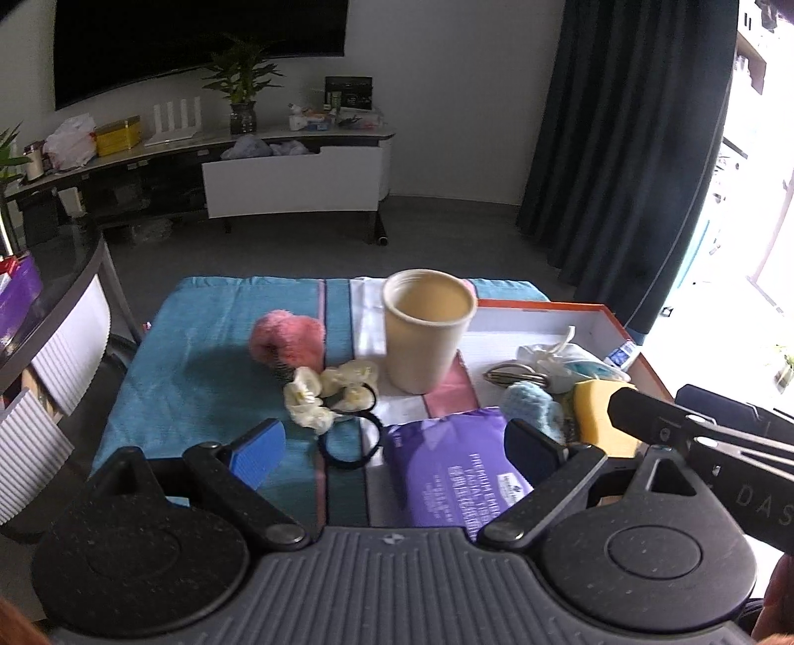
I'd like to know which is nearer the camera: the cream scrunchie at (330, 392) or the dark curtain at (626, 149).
The cream scrunchie
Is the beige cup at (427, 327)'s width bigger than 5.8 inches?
No
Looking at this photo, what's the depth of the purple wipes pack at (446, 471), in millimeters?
236 millimeters
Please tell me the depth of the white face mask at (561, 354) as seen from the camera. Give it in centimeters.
35.5 centimeters
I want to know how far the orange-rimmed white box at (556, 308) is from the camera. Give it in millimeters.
456 millimeters
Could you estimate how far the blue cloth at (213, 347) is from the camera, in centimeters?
40.5 centimeters
